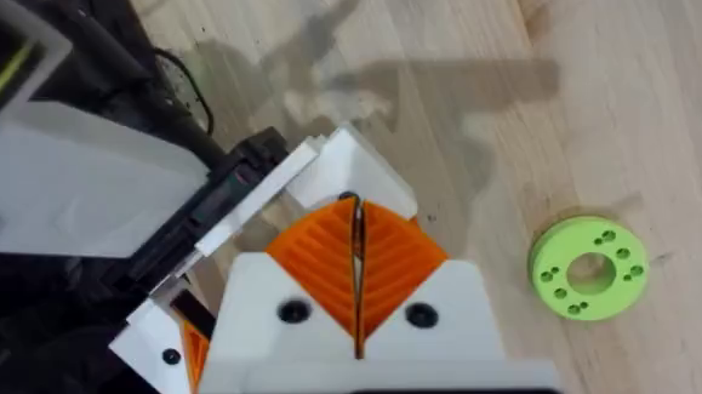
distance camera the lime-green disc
~36.8 centimeters.
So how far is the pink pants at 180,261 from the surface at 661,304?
Not in the image.
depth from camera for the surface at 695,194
~34.7 centimeters.
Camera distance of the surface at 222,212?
~19.7 centimeters.
